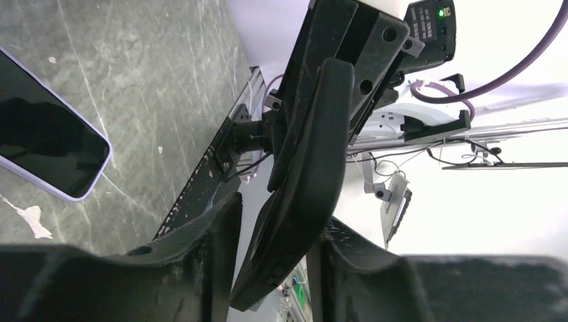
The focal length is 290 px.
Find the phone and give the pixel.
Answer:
(47, 127)

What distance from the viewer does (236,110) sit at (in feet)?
2.140

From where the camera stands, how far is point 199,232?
0.090 meters

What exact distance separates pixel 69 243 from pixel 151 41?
0.285m

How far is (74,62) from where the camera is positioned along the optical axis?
29.5 centimetres

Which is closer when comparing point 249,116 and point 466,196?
point 249,116

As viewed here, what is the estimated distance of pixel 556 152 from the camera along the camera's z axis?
790 millimetres

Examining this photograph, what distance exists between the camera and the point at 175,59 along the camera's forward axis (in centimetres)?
45.9

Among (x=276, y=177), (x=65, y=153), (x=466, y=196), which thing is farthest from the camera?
(x=466, y=196)

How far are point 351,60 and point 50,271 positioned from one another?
7.08 inches

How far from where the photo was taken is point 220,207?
11.6 centimetres

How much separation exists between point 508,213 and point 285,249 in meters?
1.274

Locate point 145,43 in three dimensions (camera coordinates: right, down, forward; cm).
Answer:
(-19.1, -16.5, 39.7)

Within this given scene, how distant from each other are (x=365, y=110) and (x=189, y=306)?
17.5 cm

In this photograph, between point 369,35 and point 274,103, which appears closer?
point 369,35

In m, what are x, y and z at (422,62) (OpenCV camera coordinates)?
(0.122, -0.088, 0.252)

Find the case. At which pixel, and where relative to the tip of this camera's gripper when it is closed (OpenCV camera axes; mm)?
(315,154), offset (15, -20, -70)

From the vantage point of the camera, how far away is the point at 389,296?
3.9 centimetres

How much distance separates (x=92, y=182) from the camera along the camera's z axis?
0.948 feet
